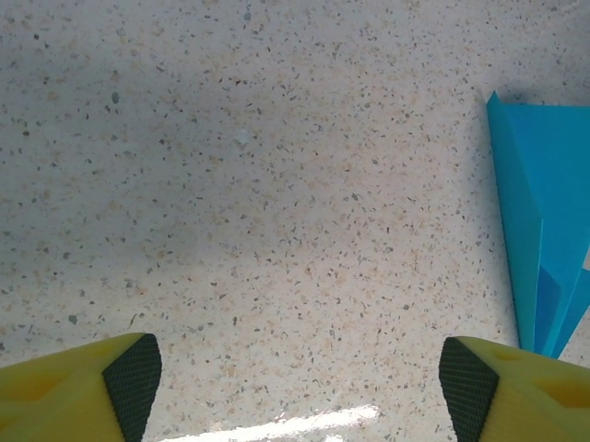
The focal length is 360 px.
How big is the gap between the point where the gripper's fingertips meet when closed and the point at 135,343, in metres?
0.040

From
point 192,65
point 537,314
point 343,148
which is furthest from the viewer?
point 537,314

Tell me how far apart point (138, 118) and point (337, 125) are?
10.9 centimetres

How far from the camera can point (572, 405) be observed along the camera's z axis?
0.064 meters

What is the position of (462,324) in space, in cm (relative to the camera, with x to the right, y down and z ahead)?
(10.9, 6.8, 23.1)

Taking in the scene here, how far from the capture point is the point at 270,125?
19.8cm

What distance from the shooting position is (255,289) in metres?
0.188

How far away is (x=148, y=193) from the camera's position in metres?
0.175

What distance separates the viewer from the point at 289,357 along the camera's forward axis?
191 mm

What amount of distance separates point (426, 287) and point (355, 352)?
0.061m

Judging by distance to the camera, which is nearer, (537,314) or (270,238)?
(270,238)

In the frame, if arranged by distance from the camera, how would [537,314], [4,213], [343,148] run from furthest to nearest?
[537,314] → [343,148] → [4,213]

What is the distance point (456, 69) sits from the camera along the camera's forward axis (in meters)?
0.247

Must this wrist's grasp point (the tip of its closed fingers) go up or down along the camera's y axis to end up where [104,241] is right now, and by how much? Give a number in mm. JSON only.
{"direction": "up", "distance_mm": 24}

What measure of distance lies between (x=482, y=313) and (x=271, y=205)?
6.31 inches

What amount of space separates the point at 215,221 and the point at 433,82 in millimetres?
172

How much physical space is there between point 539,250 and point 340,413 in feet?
0.498

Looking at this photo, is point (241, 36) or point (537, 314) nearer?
point (241, 36)

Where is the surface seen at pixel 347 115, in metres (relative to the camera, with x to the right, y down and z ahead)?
(0.031, -0.063, 0.215)

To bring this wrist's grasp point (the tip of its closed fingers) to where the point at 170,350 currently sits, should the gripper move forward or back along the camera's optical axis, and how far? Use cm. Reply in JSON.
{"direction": "forward", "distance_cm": 7.9}

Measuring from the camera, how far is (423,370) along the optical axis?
0.219 meters

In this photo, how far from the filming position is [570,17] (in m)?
0.292

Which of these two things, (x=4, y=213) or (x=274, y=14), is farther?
(x=274, y=14)

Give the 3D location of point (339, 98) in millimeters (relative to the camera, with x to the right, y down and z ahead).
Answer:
(27, -73, 214)

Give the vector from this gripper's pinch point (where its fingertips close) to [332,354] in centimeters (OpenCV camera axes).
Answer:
(2.0, 4.0, 10.7)

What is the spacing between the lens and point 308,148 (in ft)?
0.672

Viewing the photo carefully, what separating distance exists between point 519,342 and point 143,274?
246 millimetres
